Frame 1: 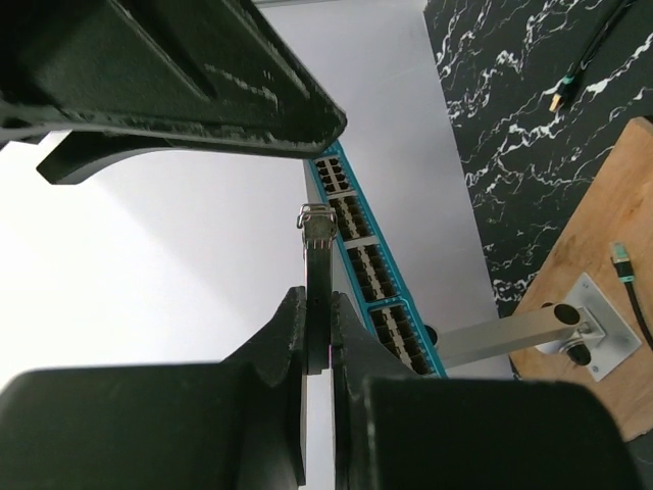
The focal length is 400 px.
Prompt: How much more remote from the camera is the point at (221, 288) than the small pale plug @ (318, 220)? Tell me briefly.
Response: Close to 573 millimetres.

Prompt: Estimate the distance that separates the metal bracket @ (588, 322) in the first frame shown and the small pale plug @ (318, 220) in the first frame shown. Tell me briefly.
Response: My estimate is 475 millimetres.

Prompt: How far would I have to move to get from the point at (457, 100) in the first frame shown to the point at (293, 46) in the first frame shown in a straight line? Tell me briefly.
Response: Straight line: 340 millimetres.

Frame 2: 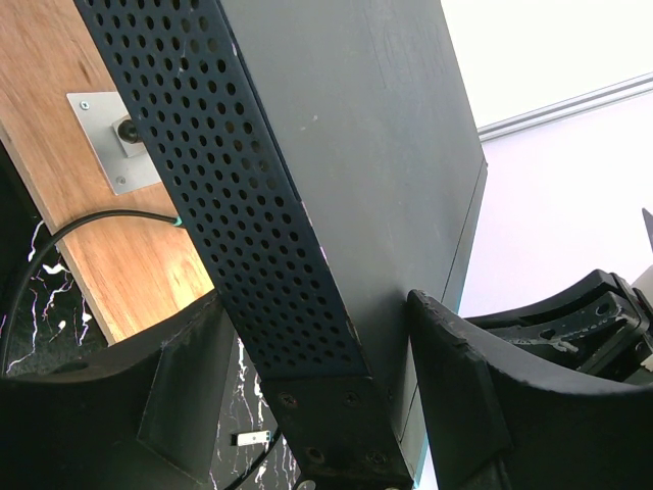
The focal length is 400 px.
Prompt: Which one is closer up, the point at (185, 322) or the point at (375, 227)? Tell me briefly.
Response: The nearer one is the point at (185, 322).

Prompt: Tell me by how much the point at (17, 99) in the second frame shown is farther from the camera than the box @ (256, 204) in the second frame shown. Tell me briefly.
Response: 220 millimetres farther.

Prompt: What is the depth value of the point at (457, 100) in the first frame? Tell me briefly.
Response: I'd say 745 millimetres.

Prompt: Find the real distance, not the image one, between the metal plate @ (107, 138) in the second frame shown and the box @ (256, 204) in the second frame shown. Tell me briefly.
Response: My estimate is 359 millimetres.

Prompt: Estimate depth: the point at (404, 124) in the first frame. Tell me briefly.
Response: Maybe 783 millimetres.

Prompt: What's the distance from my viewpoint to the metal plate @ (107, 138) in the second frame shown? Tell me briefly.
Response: The metal plate @ (107, 138) in the second frame shown sits about 388 millimetres away.

